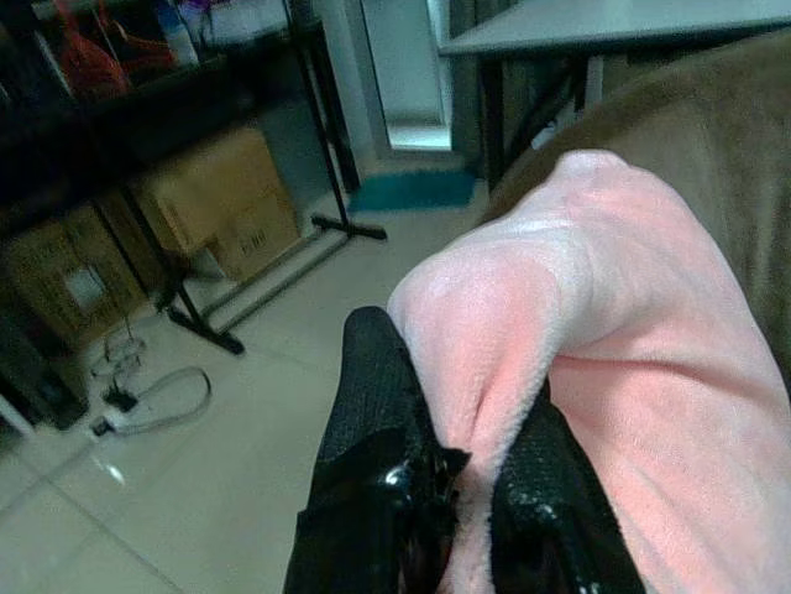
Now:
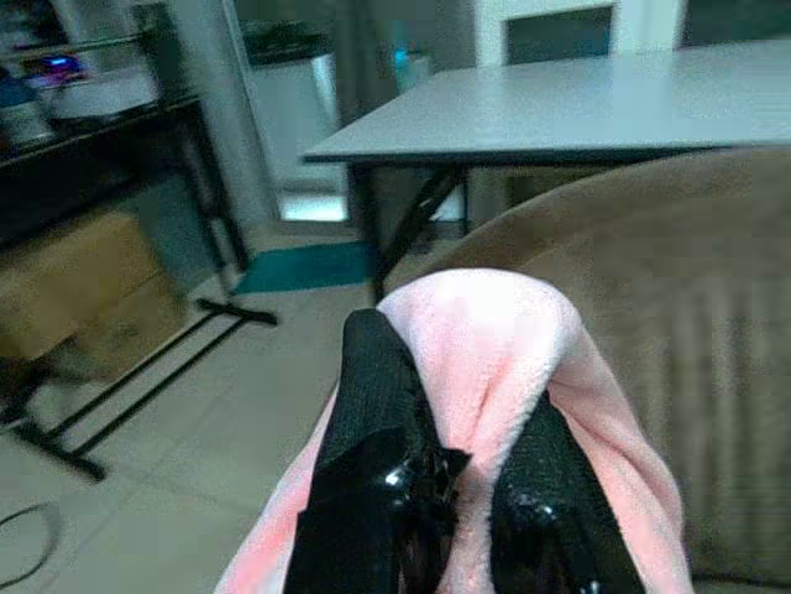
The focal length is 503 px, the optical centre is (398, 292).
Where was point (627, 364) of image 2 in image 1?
[746, 203]
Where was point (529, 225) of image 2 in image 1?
[665, 87]
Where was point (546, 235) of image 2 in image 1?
[681, 93]
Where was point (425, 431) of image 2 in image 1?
on the gripper
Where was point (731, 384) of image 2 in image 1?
out of view
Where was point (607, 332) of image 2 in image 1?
[730, 174]
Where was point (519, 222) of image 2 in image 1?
[655, 85]
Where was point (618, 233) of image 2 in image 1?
[751, 89]
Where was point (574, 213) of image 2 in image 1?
[708, 75]
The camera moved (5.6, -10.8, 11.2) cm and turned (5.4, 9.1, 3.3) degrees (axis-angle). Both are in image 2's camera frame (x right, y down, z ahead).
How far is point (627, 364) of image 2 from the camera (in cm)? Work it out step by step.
Match in image 1: (746, 203)
Lens distortion: small
With the camera's turn undone = (746, 203) rotated by (-5.4, -9.1, -3.3) degrees = (632, 241)
Disparity in y = 241 - 364 = -123 px
Pixels from centre = 241 - 292 = -51 px
Depth = (focal length × move down - pixels from centre × move ahead) / disparity = (503 × (-10.8) - (-51) × 11.2) / (-123) = (-5432.4 - (-571.2)) / (-123) = -4861.2 / (-123) = 39.5 cm
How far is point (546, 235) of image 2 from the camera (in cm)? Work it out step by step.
Match in image 1: (681, 93)
Lens distortion: small
With the camera's turn undone = (681, 93) rotated by (-5.4, -9.1, -3.3) degrees = (568, 145)
Disparity in y = 145 - 235 = -90 px
Pixels from centre = 145 - 292 = -147 px
Depth = (focal length × move down - pixels from centre × move ahead) / disparity = (503 × (-10.8) - (-147) × 11.2) / (-90) = (-5432.4 - (-1646.4)) / (-90) = -3786 / (-90) = 42.1 cm
